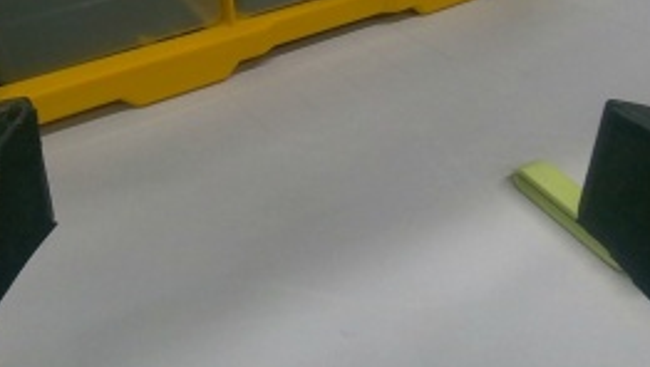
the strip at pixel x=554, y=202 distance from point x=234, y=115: 148 mm
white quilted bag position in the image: not in view
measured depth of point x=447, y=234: 211 mm
